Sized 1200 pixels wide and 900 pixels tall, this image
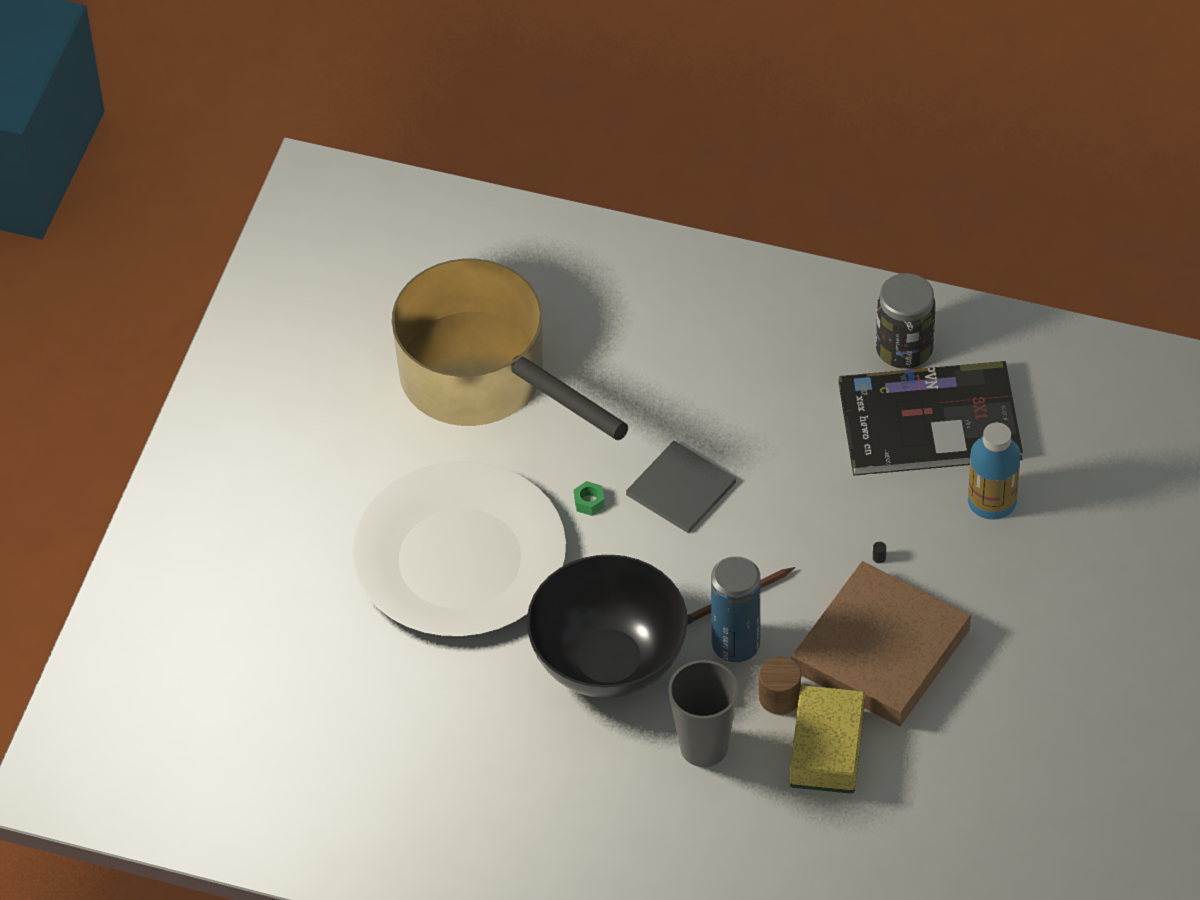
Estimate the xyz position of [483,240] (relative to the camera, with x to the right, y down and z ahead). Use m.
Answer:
(-0.136, -0.245, 5.316)

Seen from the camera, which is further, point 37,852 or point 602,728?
point 37,852

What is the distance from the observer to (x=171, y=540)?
16.638ft

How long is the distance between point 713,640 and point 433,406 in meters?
0.449

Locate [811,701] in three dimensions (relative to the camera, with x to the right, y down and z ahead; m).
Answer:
(0.227, 0.269, 4.875)

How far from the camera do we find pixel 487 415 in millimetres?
5143

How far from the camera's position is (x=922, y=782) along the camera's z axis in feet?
15.938

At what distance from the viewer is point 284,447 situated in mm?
5144

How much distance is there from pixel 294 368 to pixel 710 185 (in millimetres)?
1365

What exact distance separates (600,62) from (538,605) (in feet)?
5.929

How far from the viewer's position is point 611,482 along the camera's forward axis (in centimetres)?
510.4

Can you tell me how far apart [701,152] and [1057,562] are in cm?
160.1

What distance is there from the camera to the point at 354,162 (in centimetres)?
539.2

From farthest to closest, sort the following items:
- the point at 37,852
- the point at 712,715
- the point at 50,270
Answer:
the point at 50,270 → the point at 37,852 → the point at 712,715

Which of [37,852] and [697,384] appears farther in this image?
[37,852]

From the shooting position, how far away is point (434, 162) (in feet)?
21.276

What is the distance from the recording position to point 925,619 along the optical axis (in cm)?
494.7
